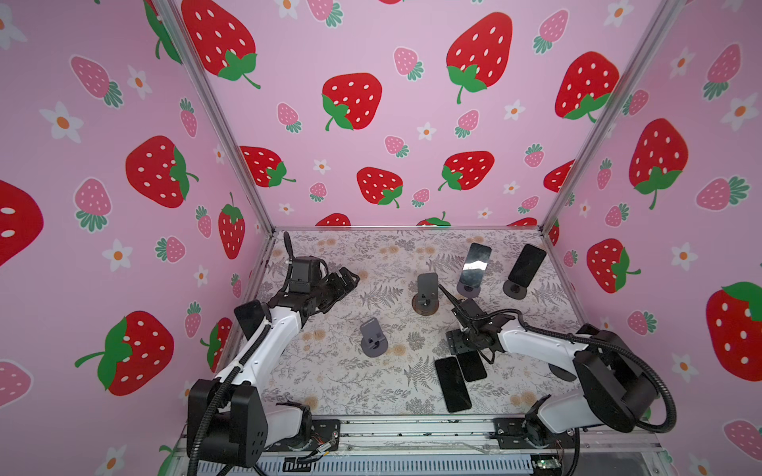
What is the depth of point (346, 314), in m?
0.982
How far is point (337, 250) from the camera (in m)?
1.166
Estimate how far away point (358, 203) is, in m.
1.170
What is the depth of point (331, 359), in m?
0.882
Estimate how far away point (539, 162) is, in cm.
104.4
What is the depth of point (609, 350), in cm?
49.1
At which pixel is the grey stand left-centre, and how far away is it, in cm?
(374, 344), 85.9 cm
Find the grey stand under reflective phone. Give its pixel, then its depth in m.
(468, 290), 1.039 m
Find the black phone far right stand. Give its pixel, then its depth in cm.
(530, 259), 93.4 cm
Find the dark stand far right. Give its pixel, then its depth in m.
(515, 291), 1.038 m
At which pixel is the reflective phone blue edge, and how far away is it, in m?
(474, 273), 0.973 m
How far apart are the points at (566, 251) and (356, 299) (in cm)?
83.2
